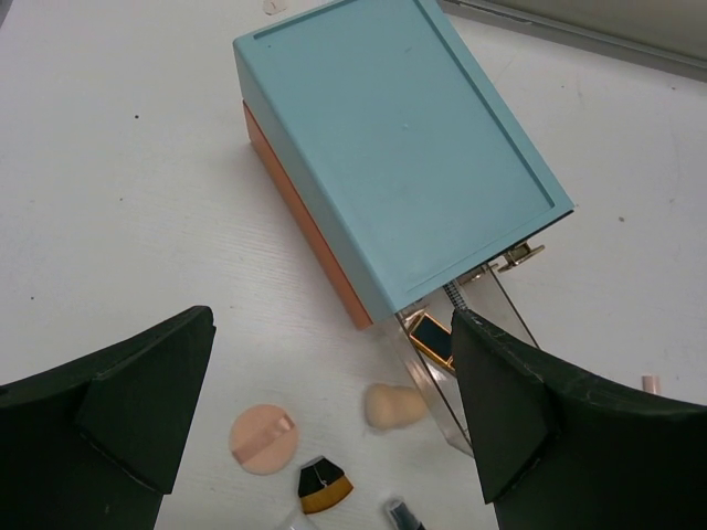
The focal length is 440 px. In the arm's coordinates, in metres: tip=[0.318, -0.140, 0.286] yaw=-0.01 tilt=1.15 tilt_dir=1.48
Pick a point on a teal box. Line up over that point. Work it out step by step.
Teal box: pixel (411, 165)
Where the gripper would land: (292, 358)
Offset right in the image ≈ 0.073 m
Offset up in the image ≈ 0.130 m
Image right, in the arm's axes = (cos(yaw), sin(yaw)) = (cos(-0.01), sin(-0.01)) = (1.000, -0.010)
Image up, in the arm's axes = (-sin(yaw), cos(yaw)) = (0.010, 1.000)
Move = offset right × image right + offset up × image up = 0.073 × (1.000, -0.010) + 0.130 × (0.010, 1.000) = (0.074, 0.129) m
New position = tip + move = (0.318, -0.140) + (0.074, 0.129) = (0.392, -0.011) m
Distance to move = √(0.074² + 0.129²) = 0.149 m
Lined up to begin with (within 0.02 m)? 0.149 ≥ 0.02, so no
